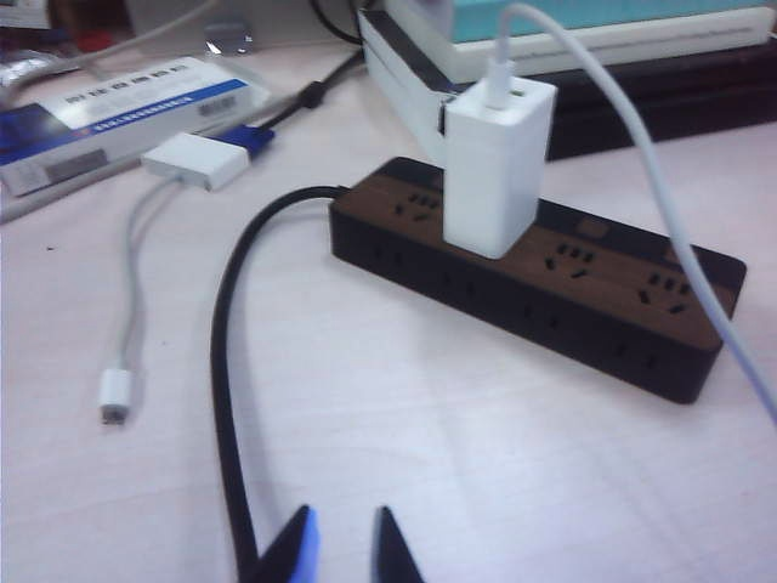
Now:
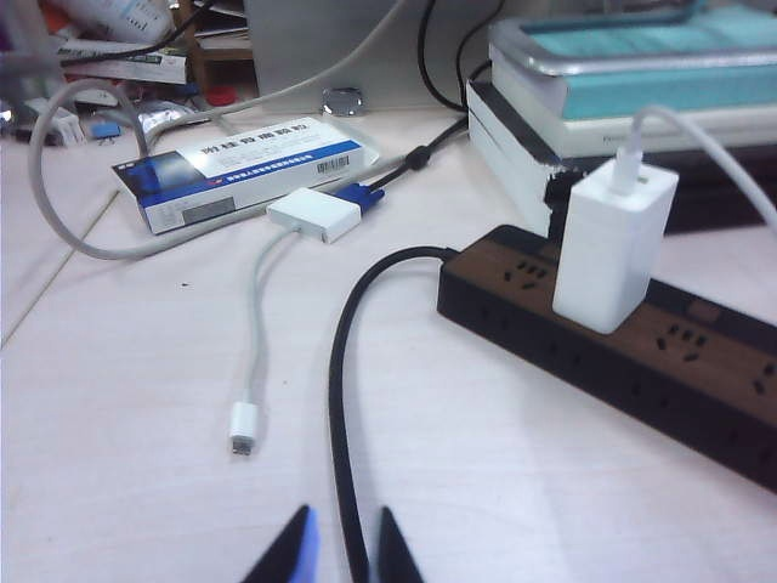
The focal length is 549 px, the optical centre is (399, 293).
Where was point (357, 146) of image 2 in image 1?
[243, 85]
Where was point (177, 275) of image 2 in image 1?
[42, 239]
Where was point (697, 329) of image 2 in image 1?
[585, 246]
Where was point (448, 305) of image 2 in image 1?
[341, 246]
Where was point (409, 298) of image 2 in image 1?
[302, 242]
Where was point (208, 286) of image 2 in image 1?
[76, 247]
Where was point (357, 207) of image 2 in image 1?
[243, 149]
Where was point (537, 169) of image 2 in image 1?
[430, 96]
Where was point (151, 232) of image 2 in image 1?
[10, 194]
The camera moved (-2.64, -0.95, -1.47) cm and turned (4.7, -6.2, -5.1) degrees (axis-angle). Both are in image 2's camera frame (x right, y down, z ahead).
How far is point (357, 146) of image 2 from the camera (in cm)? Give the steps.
Same point in image 1: (243, 85)
Lens distortion: small
Corrected for the turn = (243, 85) rotated by (-4.7, 6.2, 5.1) degrees = (325, 129)
Shift in x = 325 - 357 = -32 px
Pixels from centre = 325 - 399 = -74 px
Depth = (focal length * move right - pixels from centre * move ahead) / shift = (549 * (-2.64) - (-74) * (-1.47)) / (-32) = (-1449.36 - 108.78) / (-32) = -1558.14 / (-32) = 48.7 cm
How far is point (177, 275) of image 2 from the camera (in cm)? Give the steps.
Same point in image 1: (42, 239)
Lens distortion: small
Corrected for the turn = (42, 239) rotated by (-4.7, 6.2, 5.1) degrees = (127, 259)
Shift in x = 127 - 177 = -50 px
Pixels from centre = 127 - 399 = -272 px
Depth = (focal length * move right - pixels from centre * move ahead) / shift = (549 * (-2.64) - (-272) * (-1.47)) / (-50) = (-1449.36 - 399.84) / (-50) = -1849.2 / (-50) = 37.0 cm
